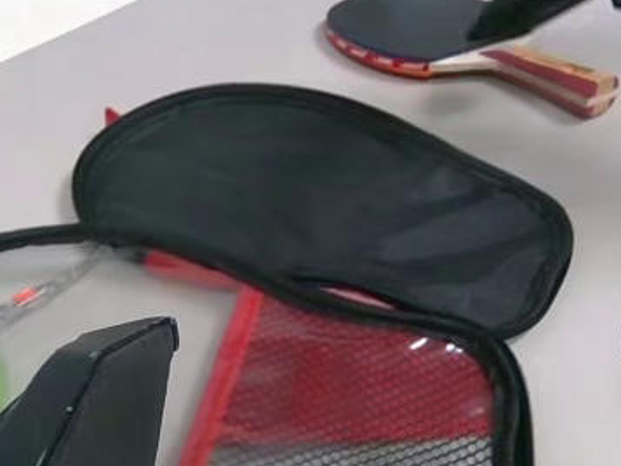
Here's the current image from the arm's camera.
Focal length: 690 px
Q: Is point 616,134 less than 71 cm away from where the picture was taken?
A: yes
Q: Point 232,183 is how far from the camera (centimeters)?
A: 36.8 cm
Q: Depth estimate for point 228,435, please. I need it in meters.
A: 0.240 m
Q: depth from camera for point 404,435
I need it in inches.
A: 9.5 in
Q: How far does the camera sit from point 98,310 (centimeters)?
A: 30.5 cm
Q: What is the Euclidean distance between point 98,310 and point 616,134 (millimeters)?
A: 312 mm
